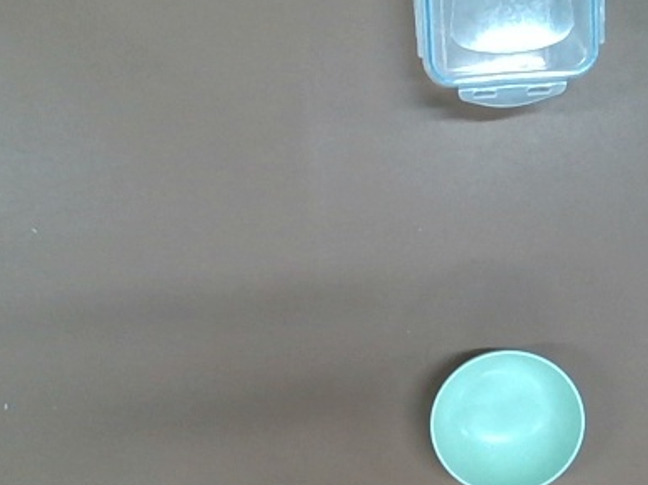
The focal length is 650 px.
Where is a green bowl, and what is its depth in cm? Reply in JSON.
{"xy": [509, 411], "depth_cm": 60.6}
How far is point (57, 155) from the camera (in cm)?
58.1
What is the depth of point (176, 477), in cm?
64.2
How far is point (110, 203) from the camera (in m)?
0.588
